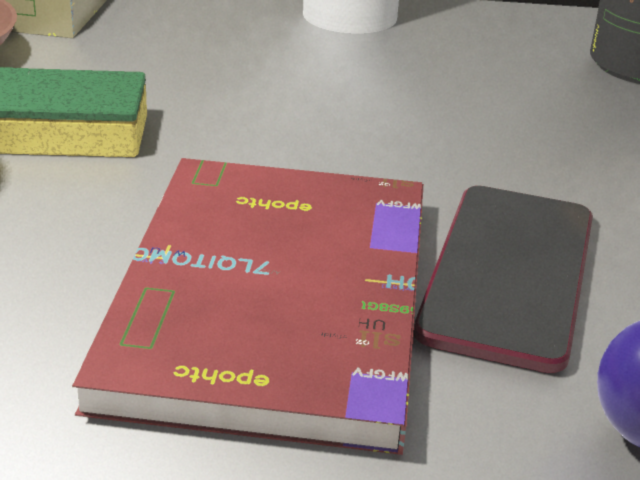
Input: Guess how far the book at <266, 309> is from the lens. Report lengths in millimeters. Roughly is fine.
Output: 494 mm
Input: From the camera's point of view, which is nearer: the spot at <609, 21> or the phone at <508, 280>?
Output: the phone at <508, 280>
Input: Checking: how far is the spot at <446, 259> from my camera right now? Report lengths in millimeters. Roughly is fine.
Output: 552 mm
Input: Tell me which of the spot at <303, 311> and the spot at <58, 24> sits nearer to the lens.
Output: the spot at <303, 311>
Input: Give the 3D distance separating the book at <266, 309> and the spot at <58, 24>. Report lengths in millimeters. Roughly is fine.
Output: 387 mm
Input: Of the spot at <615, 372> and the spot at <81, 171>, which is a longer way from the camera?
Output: the spot at <81, 171>
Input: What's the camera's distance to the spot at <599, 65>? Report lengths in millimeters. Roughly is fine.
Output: 788 mm
